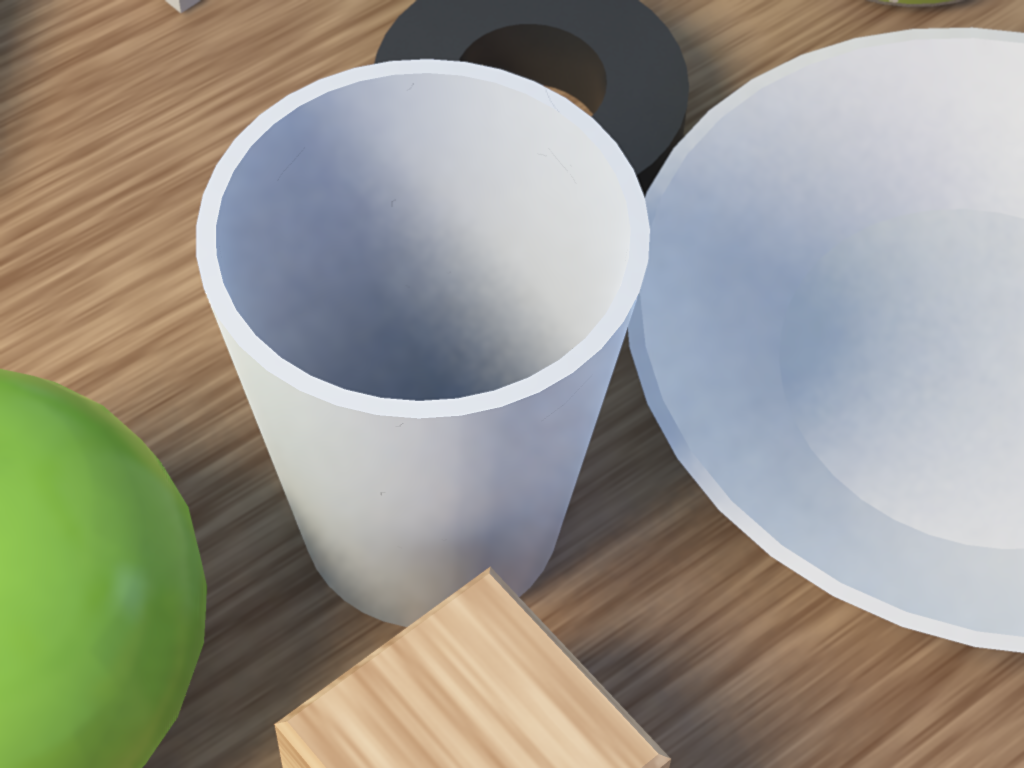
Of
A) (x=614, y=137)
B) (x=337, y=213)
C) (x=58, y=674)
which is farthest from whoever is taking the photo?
(x=614, y=137)

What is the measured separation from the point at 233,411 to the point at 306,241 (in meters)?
0.063

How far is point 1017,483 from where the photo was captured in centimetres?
38.7

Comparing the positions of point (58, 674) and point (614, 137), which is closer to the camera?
point (58, 674)

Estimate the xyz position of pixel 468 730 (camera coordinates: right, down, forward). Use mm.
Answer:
(-7, 54, 314)

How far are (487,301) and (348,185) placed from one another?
0.038m

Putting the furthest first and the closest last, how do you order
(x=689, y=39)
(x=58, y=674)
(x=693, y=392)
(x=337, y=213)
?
1. (x=689, y=39)
2. (x=693, y=392)
3. (x=337, y=213)
4. (x=58, y=674)

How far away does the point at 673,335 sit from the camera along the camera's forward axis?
0.386 m

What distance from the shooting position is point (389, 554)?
342 millimetres

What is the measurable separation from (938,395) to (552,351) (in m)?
0.085

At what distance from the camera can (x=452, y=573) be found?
1.143 feet

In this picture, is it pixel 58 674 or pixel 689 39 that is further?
pixel 689 39

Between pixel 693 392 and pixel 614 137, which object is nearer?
pixel 693 392

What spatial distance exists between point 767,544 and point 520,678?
0.060 m

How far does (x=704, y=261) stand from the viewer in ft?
1.315

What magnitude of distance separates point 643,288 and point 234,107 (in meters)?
0.110

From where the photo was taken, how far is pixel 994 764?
359 mm

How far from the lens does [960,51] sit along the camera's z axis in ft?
1.390

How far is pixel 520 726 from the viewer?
0.314 meters

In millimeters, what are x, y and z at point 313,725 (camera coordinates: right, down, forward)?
(-31, 53, 314)

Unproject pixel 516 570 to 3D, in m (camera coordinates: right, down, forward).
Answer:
(0.001, 0.033, 0.361)

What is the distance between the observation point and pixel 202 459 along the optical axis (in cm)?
39.1
